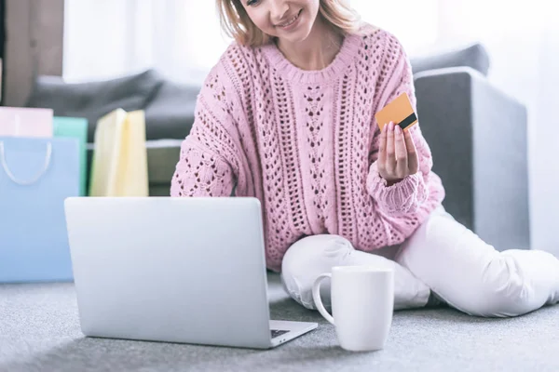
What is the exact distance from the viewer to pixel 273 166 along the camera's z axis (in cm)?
119

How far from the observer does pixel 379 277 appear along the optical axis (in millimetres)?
778

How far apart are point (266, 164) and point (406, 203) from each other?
0.27 m

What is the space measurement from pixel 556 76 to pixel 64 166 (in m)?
1.51

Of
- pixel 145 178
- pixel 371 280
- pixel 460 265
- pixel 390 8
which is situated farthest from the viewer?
pixel 390 8

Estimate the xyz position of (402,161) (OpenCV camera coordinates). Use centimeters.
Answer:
(19, -4, 100)

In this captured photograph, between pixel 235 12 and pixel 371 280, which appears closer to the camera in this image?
pixel 371 280

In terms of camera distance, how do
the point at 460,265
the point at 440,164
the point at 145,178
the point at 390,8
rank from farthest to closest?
the point at 390,8 → the point at 145,178 → the point at 440,164 → the point at 460,265

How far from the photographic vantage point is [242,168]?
1177 millimetres

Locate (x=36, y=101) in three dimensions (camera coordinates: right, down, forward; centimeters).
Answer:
(-94, -33, 247)

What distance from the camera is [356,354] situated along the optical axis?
0.79m

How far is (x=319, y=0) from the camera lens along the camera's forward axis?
3.90ft

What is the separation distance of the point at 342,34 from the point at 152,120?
129cm

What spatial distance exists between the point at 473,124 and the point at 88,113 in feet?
5.09

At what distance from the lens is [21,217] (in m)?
1.70

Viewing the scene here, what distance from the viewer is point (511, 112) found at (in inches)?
70.2

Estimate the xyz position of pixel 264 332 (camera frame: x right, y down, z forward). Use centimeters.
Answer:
(-2, 18, 79)

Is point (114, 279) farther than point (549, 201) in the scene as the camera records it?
No

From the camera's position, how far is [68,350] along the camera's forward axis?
33.1 inches

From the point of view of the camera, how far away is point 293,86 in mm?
1200

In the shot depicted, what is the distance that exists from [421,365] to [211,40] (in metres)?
2.18

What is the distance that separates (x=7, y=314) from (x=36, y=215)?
61cm

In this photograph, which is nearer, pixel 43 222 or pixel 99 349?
pixel 99 349
